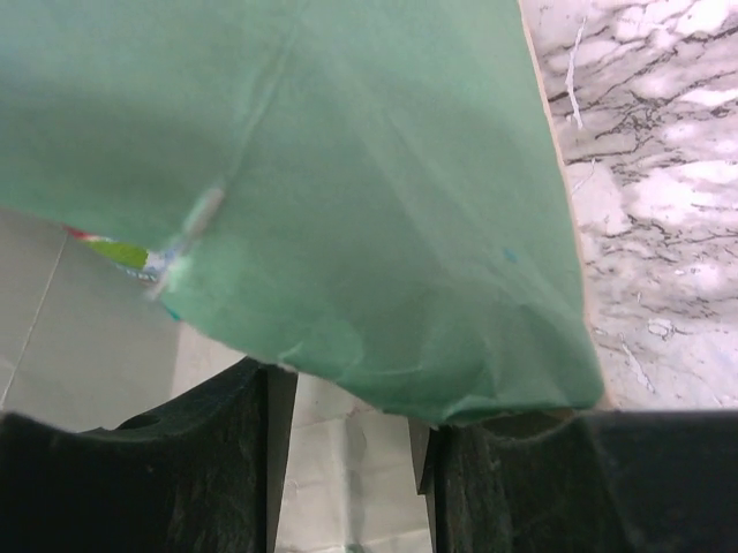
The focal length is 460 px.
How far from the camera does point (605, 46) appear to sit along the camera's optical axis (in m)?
0.173

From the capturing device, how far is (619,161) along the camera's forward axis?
0.172 metres

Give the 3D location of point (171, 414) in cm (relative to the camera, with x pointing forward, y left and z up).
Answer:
(7.9, 3.5, -2.4)

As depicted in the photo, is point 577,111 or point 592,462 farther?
point 577,111

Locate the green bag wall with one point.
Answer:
(381,207)

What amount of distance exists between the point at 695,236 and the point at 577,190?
0.044 metres

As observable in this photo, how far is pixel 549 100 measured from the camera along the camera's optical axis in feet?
0.610

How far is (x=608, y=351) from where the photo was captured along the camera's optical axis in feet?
0.581

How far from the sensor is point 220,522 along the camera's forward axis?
0.071 meters

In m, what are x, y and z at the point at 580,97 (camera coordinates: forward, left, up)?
(0.179, -0.083, 0.072)

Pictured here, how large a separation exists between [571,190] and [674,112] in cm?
4.3

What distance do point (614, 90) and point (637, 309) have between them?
0.084 meters

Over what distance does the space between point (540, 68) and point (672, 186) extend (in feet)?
0.232

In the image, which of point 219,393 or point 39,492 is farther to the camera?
point 219,393

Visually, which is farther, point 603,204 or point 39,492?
point 603,204

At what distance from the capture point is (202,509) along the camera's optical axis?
0.209 feet

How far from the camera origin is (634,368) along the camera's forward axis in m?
0.172

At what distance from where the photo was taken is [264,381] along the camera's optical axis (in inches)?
3.98
